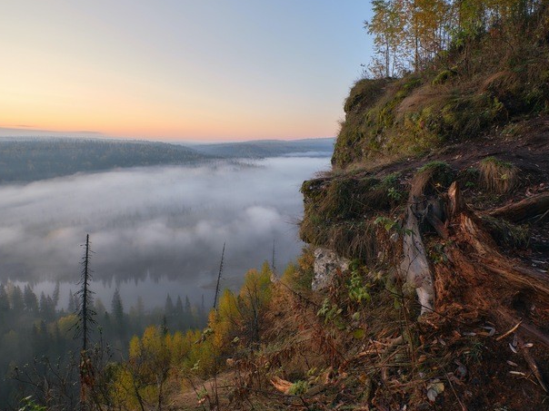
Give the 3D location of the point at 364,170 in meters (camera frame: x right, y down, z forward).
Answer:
(2.59, -1.06, 9.30)

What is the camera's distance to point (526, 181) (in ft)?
19.2

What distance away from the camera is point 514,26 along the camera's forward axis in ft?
37.2

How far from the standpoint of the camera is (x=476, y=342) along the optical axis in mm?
2923

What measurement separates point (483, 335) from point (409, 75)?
16.1 metres

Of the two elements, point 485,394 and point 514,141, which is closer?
point 485,394

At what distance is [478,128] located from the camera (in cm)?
931

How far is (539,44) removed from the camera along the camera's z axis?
402 inches

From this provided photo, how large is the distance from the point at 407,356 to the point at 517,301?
45.0 inches

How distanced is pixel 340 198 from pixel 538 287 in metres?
4.68

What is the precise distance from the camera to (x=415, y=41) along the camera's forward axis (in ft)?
62.6

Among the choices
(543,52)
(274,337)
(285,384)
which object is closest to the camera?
(285,384)

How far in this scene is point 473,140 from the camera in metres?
9.17

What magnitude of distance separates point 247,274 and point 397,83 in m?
32.3

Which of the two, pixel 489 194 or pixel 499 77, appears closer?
pixel 489 194

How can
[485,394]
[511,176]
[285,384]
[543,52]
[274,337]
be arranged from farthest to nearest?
[543,52]
[274,337]
[511,176]
[285,384]
[485,394]

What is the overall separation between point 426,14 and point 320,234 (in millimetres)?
17207

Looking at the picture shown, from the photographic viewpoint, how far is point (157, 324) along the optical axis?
7509 centimetres

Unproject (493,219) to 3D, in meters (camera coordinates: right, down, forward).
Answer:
(2.69, 0.16, 4.07)

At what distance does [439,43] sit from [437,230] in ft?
55.4

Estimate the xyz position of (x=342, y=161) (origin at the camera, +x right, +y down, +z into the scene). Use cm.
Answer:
(339, -230, 1606)

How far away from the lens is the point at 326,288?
263 inches

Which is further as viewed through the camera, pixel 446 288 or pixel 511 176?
pixel 511 176
